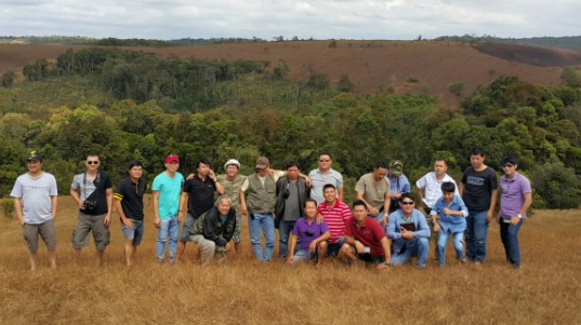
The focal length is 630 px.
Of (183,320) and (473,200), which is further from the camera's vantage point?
(473,200)

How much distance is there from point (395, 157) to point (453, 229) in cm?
4527

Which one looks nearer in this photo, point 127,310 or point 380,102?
point 127,310

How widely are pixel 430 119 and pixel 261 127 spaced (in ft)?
48.9

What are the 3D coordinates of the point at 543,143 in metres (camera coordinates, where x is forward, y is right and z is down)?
(49.92, 19.98, -1.55)

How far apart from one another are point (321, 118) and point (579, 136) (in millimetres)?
22531

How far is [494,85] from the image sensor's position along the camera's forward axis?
2499 inches

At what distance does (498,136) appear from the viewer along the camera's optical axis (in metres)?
48.2

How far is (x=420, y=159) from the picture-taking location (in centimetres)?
5238

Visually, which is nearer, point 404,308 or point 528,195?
point 404,308

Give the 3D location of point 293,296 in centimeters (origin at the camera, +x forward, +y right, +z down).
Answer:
(690, 3, 146)

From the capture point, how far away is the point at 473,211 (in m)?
9.22

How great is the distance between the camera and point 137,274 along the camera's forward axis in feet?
26.4

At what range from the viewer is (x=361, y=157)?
174ft

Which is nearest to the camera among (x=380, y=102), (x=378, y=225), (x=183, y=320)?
(x=183, y=320)

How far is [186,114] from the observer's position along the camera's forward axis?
62.1 m

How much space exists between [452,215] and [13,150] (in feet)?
169

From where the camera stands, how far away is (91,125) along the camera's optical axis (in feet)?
194

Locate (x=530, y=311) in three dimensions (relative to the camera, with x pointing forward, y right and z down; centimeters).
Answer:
(652, 245, 152)

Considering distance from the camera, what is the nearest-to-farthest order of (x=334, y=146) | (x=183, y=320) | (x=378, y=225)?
(x=183, y=320) < (x=378, y=225) < (x=334, y=146)

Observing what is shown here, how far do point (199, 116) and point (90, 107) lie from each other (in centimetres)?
2498

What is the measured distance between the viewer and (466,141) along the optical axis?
1882 inches

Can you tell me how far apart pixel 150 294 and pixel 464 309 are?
11.2 ft
